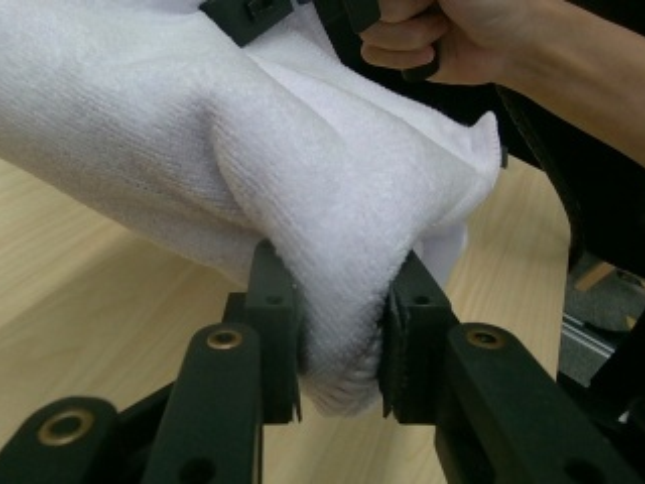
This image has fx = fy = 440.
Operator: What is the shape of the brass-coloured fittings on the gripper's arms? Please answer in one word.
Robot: Round
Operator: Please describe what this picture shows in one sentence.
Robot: A black gripper holds part of a white towel above a light wooden surface, while a person's hand is visible near the top of the picture.
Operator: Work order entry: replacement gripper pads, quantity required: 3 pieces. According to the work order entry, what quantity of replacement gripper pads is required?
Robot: The work order requires 3 pieces.
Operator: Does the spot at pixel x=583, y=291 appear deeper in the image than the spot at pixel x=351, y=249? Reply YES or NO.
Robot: YES
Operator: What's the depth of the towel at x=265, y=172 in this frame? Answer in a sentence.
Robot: The distance between the camera and the towel at x=265, y=172 comes out to 8.9 cm.
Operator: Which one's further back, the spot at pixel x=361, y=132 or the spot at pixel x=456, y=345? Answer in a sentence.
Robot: In this photo, of the spot at pixel x=361, y=132 and the spot at pixel x=456, y=345, the more distant one is the spot at pixel x=361, y=132.
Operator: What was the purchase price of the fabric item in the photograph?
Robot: The purchase price cannot be determined from the photograph.
